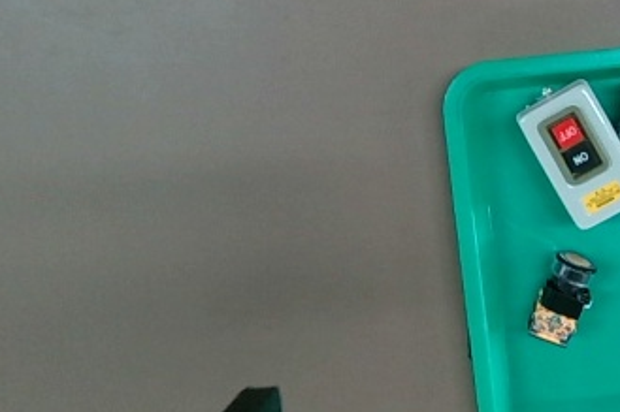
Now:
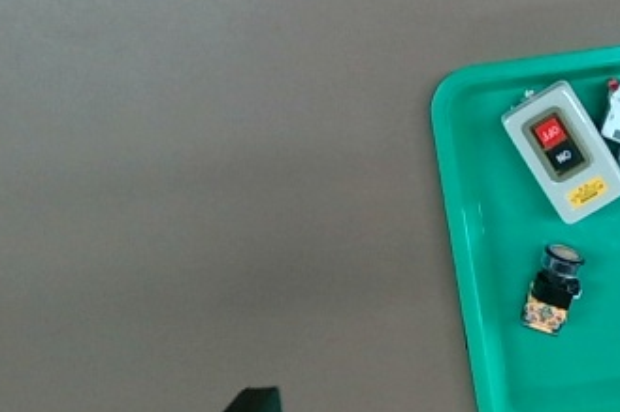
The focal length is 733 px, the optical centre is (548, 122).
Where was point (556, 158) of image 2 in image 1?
[573, 160]
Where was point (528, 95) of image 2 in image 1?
[545, 93]
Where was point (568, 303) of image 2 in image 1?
[578, 313]
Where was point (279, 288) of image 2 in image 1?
[277, 288]
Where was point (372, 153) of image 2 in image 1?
[379, 149]
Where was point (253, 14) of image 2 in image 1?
[262, 0]
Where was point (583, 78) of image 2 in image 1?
[602, 78]
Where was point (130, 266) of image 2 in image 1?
[122, 259]
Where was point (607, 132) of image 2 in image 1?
out of view
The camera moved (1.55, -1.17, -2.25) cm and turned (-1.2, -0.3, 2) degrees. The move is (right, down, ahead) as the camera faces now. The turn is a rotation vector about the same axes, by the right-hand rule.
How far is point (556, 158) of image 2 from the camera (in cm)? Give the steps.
In image 1: (573, 160)
Lens distortion: small
Without the rotation = (573, 160) rotated by (1.2, 0.3, -2) degrees = (578, 144)
Parallax in x = 578 - 556 = 22 px
Pixels from centre = 578 - 548 = 30 px
Depth = (focal length * move right - pixels from centre * move ahead) / parallax = (733 * 1.55 - 30 * (-2.25)) / 22 = (1136.15 - (-67.5)) / 22 = 1203.65 / 22 = 54.7 cm
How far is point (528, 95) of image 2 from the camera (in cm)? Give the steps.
In image 1: (545, 93)
Lens distortion: small
Without the rotation = (545, 93) rotated by (1.2, 0.3, -2) degrees = (548, 78)
Parallax in x = 548 - 528 = 20 px
Pixels from centre = 548 - 548 = 0 px
Depth = (focal length * move right - pixels from centre * move ahead) / parallax = (733 * 1.55 - 0 * (-2.25)) / 20 = (1136.15 - 0) / 20 = 1136.15 / 20 = 56.8 cm
